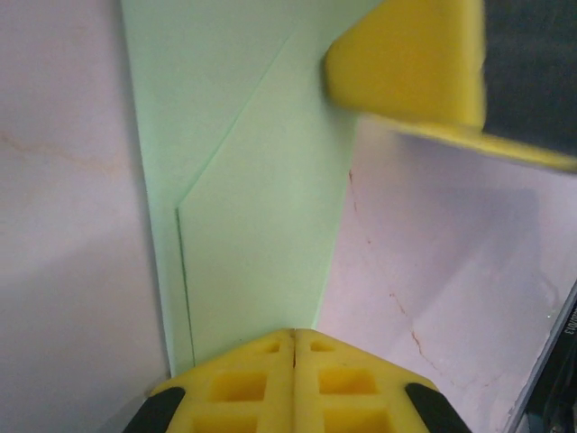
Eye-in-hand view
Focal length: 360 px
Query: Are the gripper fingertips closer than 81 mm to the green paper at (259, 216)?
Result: Yes.
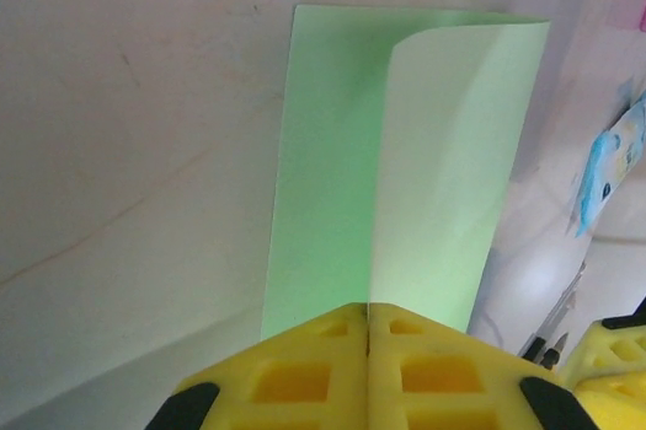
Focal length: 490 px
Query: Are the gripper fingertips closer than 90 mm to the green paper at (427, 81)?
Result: Yes.
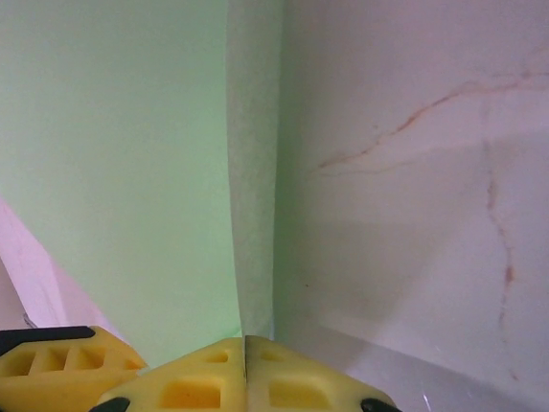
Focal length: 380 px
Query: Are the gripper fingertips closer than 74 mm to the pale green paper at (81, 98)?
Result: No.
